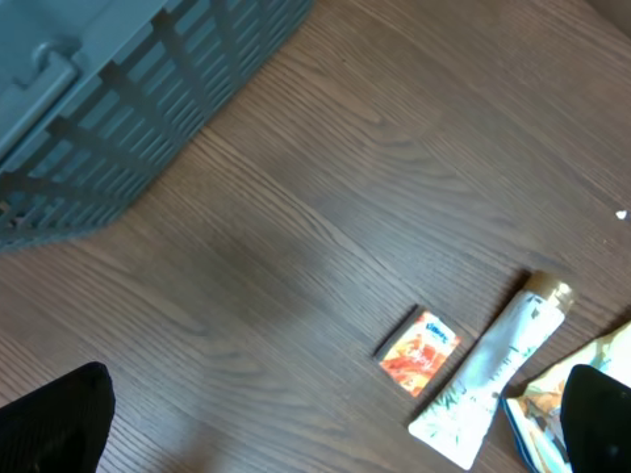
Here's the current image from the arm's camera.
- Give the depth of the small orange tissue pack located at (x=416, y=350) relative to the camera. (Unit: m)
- 0.423 meters
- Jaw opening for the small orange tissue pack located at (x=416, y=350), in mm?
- 73 millimeters
